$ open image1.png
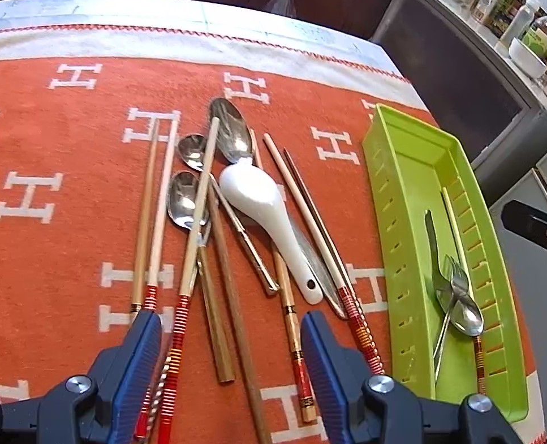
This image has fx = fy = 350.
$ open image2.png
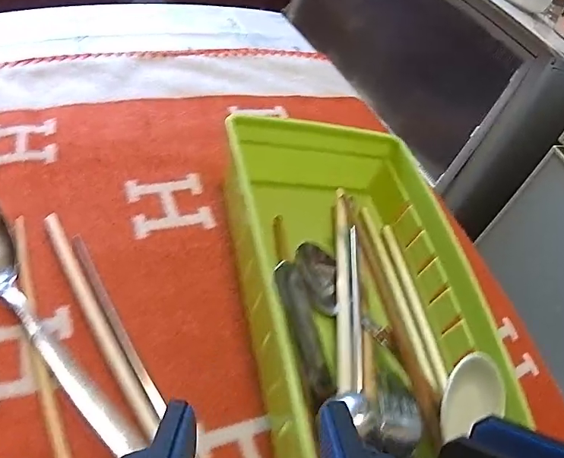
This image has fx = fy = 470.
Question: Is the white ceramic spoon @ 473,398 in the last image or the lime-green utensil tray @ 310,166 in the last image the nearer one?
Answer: The white ceramic spoon

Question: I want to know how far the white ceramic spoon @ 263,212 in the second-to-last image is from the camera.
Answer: 24.3 cm

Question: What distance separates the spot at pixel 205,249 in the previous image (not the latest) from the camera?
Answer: 22.1 cm

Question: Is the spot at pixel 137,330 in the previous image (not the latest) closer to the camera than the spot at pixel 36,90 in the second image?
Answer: Yes

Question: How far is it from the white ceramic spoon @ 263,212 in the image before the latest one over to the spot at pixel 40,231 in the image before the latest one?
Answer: 15.7 cm

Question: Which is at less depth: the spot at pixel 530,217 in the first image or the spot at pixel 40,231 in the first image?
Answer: The spot at pixel 530,217 in the first image

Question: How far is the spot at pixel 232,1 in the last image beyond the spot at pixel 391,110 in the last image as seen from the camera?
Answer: 16.0 cm

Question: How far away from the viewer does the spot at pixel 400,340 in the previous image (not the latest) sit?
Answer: 22.9 cm

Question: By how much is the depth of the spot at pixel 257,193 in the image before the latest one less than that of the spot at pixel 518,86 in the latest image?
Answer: 34.9 cm

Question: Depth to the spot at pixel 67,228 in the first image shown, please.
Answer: 20.5 cm

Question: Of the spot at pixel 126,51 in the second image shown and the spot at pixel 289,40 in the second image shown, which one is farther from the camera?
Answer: The spot at pixel 289,40 in the second image shown

